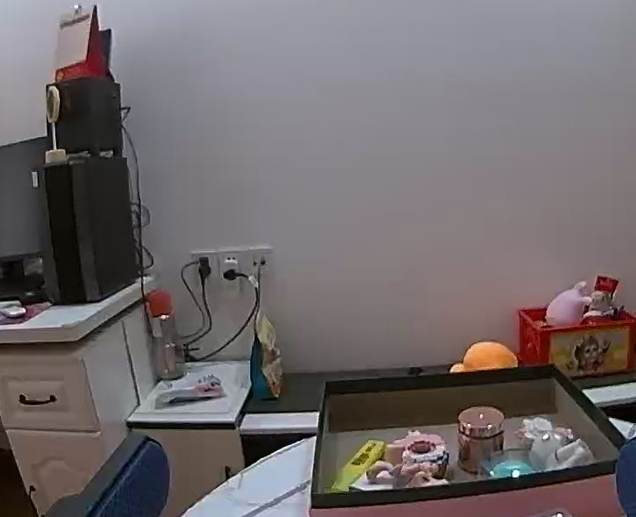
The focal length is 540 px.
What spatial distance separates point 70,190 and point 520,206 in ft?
4.045

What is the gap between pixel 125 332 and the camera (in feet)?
4.384

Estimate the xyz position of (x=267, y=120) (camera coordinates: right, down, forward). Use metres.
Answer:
(-0.150, -0.392, 1.511)

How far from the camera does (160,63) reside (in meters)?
1.505

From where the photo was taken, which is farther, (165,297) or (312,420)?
(165,297)

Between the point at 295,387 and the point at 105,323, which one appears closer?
the point at 105,323

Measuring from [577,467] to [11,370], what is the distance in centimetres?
118.2

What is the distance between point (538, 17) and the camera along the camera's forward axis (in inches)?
55.57

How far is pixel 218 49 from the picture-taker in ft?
4.886

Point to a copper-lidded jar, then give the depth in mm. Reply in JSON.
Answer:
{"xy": [481, 437], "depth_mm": 466}

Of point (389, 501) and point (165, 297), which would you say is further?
point (165, 297)

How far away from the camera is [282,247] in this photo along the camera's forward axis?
5.129 feet

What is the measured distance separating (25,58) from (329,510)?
1.745 metres

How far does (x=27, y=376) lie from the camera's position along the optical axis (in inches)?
43.31

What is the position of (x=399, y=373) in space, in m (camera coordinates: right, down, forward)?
(0.231, 0.330, 1.519)

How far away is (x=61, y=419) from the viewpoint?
1117mm

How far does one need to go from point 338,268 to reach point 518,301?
55.0 centimetres

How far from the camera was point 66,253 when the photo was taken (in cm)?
125.7
